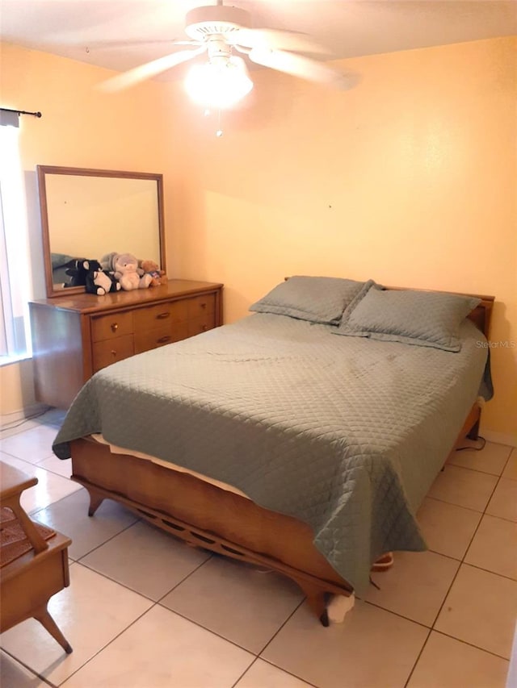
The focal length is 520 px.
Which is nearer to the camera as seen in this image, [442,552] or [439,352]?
[442,552]

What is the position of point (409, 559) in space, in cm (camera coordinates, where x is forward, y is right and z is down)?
(211, 62, 88)

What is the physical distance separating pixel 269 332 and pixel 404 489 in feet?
4.81

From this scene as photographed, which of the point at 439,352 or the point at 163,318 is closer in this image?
the point at 439,352

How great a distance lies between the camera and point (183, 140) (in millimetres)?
3936

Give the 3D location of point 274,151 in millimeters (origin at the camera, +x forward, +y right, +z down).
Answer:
(3568, 109, -1333)

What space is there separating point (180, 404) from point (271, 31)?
1.56 m

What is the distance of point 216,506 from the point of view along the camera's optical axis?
195 cm

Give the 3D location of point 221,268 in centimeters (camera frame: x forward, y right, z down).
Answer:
(399, -28, -58)

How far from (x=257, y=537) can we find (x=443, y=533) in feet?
3.01

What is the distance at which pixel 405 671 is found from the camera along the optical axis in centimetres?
160

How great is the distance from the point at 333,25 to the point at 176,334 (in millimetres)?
2092

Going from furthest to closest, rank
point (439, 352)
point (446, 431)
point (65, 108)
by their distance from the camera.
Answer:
point (65, 108)
point (439, 352)
point (446, 431)

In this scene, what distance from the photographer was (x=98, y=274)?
3416 mm

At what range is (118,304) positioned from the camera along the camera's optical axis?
3.15 m

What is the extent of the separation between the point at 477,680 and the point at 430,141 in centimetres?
267

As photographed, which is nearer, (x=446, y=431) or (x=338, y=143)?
(x=446, y=431)

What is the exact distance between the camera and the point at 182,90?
12.5 feet

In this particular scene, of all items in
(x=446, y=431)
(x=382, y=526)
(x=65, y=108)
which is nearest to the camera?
(x=382, y=526)

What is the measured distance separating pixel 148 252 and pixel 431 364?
241 centimetres

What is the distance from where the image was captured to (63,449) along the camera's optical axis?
235 cm

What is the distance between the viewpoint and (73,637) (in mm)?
1713

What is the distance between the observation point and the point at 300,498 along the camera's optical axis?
5.57 ft
